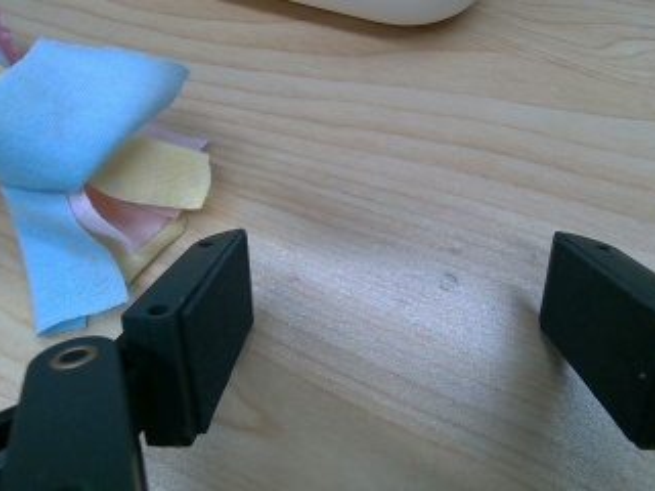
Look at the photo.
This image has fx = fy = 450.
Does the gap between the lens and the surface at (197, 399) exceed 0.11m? no
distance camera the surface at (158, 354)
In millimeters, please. 64mm
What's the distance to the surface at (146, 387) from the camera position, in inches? 2.5in
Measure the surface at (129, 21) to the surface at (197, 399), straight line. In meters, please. 0.147m
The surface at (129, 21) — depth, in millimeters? 161mm
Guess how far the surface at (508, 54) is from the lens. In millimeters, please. 144mm
